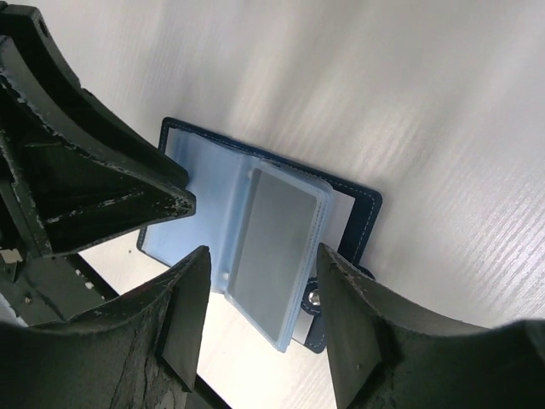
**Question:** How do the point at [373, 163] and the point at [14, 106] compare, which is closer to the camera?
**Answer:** the point at [14, 106]

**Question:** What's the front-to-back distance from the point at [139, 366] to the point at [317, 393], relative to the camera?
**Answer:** 14.8 cm

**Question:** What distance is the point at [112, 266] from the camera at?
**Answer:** 29.1 cm

